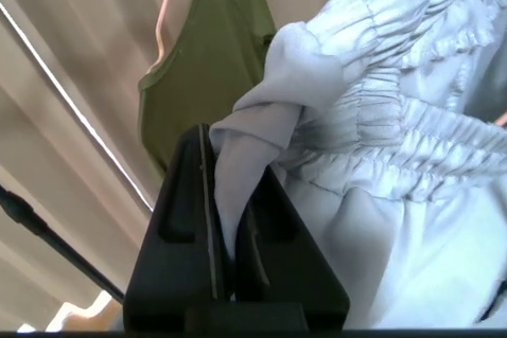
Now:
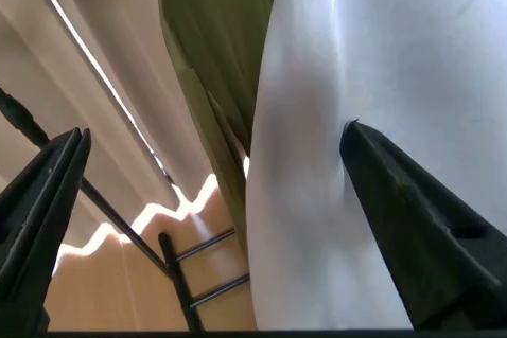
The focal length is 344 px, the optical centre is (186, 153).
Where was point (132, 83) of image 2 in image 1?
[133, 151]
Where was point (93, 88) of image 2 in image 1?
[95, 159]
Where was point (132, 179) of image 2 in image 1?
[135, 239]
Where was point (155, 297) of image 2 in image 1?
out of view
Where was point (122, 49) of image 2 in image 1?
[123, 122]
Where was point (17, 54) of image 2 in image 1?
[22, 133]
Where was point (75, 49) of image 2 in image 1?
[78, 125]
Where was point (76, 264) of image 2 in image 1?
[81, 324]
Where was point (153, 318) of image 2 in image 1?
out of view
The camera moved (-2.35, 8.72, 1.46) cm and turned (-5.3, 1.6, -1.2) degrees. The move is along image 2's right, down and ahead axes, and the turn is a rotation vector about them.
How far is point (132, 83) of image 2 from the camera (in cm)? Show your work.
Same point in image 1: (133, 151)
Lens distortion: small
With the camera's turn undone = (133, 151) rotated by (5.3, -1.6, 1.2) degrees = (123, 118)
Parallax in y = 118 - 83 = 35 px
Pixels from centre = 118 - 153 = -35 px
Depth = (focal length * move down - pixels from centre * move ahead) / parallax = (344 * 8.72 - (-35) * 1.46) / 35 = (2999.68 - (-51.1)) / 35 = 3050.78 / 35 = 87.2 cm
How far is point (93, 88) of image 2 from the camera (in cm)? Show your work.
Same point in image 1: (95, 159)
Lens distortion: small
With the camera's turn undone = (95, 159) rotated by (5.3, -1.6, 1.2) degrees = (85, 125)
Parallax in y = 125 - 88 = 37 px
Pixels from centre = 125 - 153 = -28 px
Depth = (focal length * move down - pixels from centre * move ahead) / parallax = (344 * 8.72 - (-28) * 1.46) / 37 = (2999.68 - (-40.88)) / 37 = 3040.56 / 37 = 82.2 cm
